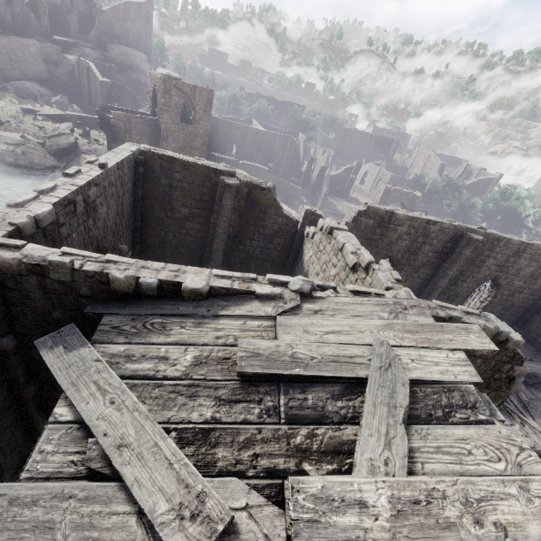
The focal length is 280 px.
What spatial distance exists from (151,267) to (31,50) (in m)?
65.6

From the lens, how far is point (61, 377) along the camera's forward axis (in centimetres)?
456

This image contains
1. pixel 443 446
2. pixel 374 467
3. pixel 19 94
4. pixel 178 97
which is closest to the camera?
pixel 374 467

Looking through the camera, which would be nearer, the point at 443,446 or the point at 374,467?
the point at 374,467

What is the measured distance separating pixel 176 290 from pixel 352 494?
4.54 meters

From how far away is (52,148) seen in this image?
30417mm

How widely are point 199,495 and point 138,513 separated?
2.48 ft

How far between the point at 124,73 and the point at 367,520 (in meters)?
74.1

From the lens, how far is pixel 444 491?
3803mm

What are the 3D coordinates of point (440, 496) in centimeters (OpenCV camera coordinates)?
(222, 294, 376)

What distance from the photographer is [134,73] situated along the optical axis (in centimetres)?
5638

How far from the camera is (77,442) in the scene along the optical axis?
401 centimetres

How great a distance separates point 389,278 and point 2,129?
4188 cm

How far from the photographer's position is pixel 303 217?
1557 centimetres

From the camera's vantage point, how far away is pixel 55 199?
7396 millimetres

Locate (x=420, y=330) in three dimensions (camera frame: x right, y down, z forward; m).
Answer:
(3.14, 1.25, 5.99)

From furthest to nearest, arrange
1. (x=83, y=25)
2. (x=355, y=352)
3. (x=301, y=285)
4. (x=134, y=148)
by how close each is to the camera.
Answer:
(x=83, y=25), (x=134, y=148), (x=301, y=285), (x=355, y=352)

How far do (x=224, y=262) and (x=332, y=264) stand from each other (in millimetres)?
7175

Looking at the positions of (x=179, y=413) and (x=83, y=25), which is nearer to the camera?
(x=179, y=413)

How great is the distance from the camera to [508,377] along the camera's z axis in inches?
355

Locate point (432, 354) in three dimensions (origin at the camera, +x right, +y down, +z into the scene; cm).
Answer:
(315, 162, 555)

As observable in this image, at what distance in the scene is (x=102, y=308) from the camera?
19.0 ft

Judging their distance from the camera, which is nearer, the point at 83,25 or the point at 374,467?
the point at 374,467
